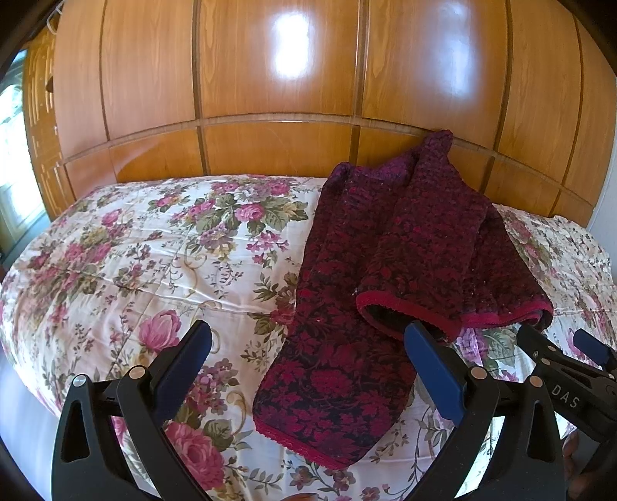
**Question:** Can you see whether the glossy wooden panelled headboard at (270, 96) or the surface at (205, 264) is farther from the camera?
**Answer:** Farther: the glossy wooden panelled headboard at (270, 96)

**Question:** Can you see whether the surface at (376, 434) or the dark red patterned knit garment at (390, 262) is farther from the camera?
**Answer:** Farther: the dark red patterned knit garment at (390, 262)

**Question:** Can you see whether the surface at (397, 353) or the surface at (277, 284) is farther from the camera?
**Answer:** Farther: the surface at (277, 284)

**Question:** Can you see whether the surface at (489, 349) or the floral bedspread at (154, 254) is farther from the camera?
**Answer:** Farther: the floral bedspread at (154, 254)

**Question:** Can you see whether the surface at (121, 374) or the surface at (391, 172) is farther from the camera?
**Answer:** Farther: the surface at (391, 172)

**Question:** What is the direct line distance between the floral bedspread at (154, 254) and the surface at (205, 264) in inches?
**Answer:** I'd say 3.8 in.

